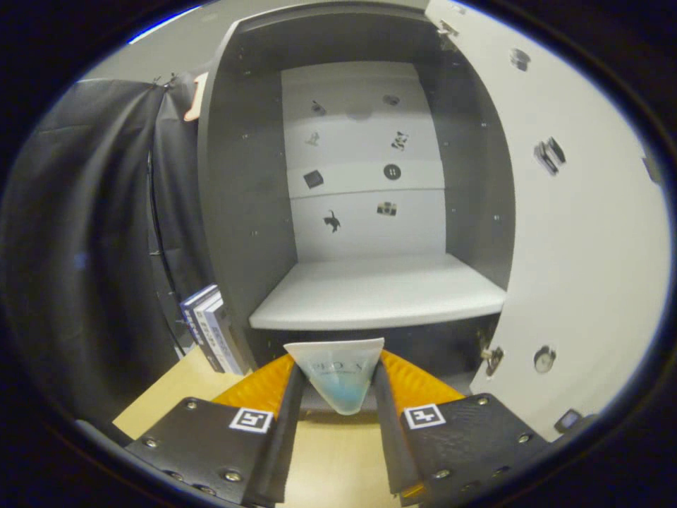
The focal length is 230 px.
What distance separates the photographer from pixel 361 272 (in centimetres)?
41.6

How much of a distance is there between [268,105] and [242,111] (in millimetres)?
133

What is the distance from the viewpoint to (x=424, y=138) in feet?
1.46

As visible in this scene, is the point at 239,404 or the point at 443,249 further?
the point at 443,249

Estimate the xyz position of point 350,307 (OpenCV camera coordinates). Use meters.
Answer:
(0.015, 0.076, 0.281)

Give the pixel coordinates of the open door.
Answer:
(580,233)

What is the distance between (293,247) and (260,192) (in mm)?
189

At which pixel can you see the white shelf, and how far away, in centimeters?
(376, 293), 31.9 centimeters

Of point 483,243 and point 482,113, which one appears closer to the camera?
point 482,113

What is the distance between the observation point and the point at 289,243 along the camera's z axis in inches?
18.91

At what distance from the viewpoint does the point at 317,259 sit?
1.750 feet

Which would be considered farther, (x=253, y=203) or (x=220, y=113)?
(x=253, y=203)

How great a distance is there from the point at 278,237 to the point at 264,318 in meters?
0.20

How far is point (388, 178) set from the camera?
0.48 metres

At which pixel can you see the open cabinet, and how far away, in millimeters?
[369,183], 483 millimeters

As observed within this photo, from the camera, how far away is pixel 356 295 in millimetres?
316

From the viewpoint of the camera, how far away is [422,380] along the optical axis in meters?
0.09

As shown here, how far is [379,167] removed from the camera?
18.60 inches

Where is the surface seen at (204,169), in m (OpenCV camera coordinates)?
(-0.143, -0.106, 0.204)

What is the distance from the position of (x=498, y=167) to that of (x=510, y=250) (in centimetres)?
13.0

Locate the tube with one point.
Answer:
(337, 377)
